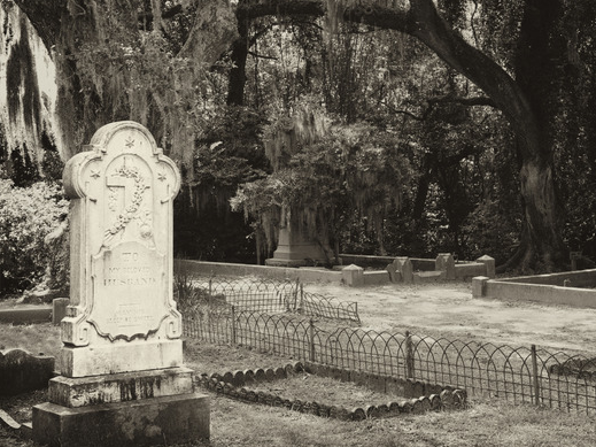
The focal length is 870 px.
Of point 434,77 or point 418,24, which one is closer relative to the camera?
point 418,24

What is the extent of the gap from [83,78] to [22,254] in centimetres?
366

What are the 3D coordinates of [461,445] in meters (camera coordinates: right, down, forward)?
(1.30, 1.77, 6.90)

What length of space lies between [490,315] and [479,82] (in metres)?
10.1

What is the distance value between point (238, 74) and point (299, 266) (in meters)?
8.35

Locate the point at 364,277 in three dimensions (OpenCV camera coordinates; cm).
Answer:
(166, 134, 2159)

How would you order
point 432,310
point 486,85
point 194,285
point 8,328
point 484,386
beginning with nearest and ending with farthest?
1. point 484,386
2. point 8,328
3. point 432,310
4. point 194,285
5. point 486,85

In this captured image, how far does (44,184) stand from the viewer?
62.2 feet

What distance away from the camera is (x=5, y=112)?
2105 centimetres

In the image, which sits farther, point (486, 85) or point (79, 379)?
point (486, 85)

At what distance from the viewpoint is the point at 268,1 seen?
78.9 ft

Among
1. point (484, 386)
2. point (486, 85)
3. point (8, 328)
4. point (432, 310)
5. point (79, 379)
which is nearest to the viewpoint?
point (79, 379)

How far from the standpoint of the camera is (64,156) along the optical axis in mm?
17685

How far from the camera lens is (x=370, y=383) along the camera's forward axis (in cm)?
935

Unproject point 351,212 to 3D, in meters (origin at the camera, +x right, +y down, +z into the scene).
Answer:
(1.55, -0.33, 24.88)

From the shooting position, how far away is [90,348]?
23.6ft

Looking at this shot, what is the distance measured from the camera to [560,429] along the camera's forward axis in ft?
24.1

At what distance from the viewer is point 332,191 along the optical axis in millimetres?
23768

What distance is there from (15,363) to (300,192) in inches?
600

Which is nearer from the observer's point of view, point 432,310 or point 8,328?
point 8,328

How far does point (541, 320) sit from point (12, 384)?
9.22 meters

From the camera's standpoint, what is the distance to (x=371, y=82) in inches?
1162

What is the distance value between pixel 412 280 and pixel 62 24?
10538mm
